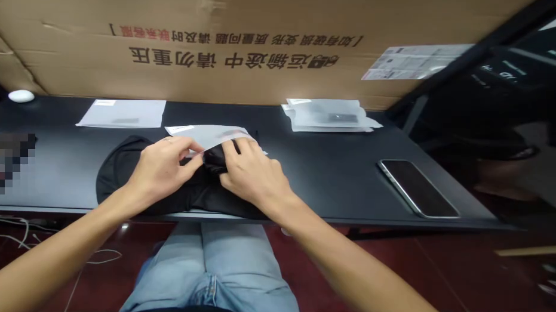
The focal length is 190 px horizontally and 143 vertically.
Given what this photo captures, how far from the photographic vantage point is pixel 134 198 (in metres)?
0.209

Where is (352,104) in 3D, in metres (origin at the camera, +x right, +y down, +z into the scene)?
(0.193, -0.193, 0.626)

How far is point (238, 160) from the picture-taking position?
0.972 feet

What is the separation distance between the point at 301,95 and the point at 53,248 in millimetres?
660

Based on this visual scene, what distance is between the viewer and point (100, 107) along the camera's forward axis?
1.166 feet

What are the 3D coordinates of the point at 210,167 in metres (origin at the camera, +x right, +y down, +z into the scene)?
(-0.107, 0.026, 0.306)

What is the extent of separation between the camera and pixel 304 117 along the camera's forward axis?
52.6cm

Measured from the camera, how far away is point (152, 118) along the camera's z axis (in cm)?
39.3

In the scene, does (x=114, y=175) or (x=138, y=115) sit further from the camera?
(x=138, y=115)

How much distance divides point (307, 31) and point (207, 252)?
62.9 cm

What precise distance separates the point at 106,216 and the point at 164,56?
0.406 m

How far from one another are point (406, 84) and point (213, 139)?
0.593 m

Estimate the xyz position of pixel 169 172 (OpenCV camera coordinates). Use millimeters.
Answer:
(-136, 32, 226)

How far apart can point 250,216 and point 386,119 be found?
1.971ft

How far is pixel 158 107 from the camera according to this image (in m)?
0.420

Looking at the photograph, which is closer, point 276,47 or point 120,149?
point 120,149

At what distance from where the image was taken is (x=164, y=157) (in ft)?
0.710

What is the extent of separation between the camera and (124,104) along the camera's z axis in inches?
15.27

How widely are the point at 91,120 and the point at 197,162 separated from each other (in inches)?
12.94

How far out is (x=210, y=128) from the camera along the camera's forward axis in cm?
35.7
